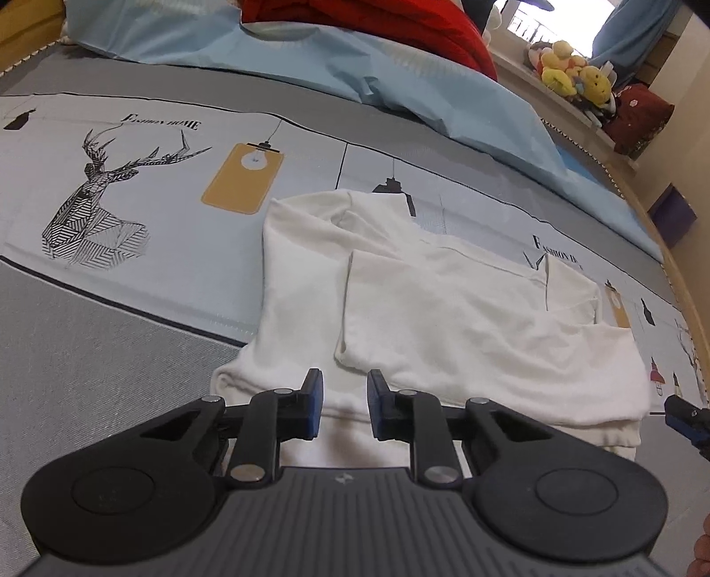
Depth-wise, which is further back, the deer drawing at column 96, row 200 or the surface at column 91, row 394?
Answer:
deer drawing at column 96, row 200
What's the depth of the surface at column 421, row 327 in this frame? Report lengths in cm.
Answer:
26.7
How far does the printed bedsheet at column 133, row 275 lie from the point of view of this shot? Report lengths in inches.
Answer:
8.8
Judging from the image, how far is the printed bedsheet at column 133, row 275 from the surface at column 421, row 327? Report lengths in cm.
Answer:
23.8
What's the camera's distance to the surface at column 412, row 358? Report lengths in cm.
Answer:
25.2
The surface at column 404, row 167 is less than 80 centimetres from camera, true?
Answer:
yes
